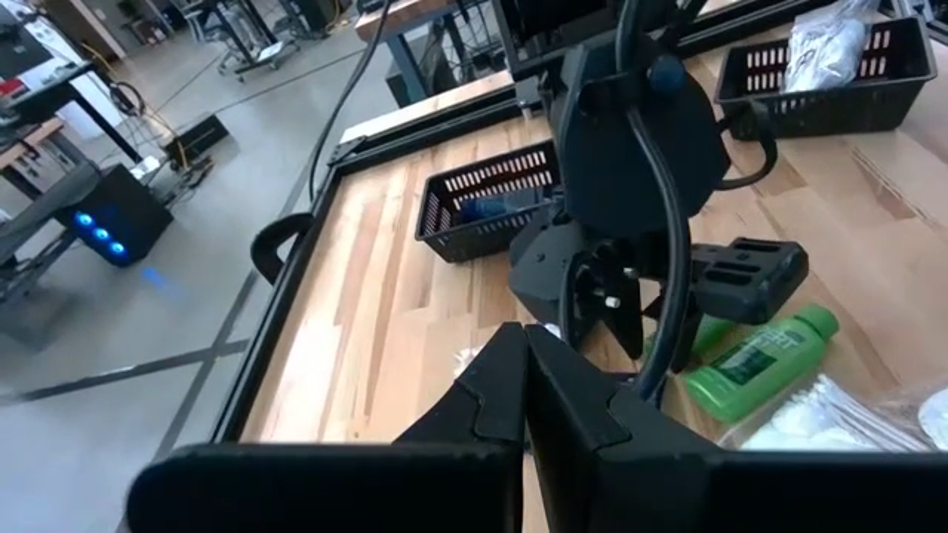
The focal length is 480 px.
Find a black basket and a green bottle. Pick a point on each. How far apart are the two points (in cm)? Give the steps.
Black basket: pixel (867, 105), depth: about 40.3 cm
Green bottle: pixel (778, 354), depth: about 29.5 cm
Offset across the image: about 24.0 cm
Depth offset = 40.3 - 29.5 = 10.8 cm
Straight-line distance = sqrt(offset across the image^2 + depth offset^2) = sqrt(24.0^2 + 10.8^2) = 26.3 cm
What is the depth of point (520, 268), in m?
0.280
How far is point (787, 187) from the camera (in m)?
0.414
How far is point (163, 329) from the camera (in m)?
2.403
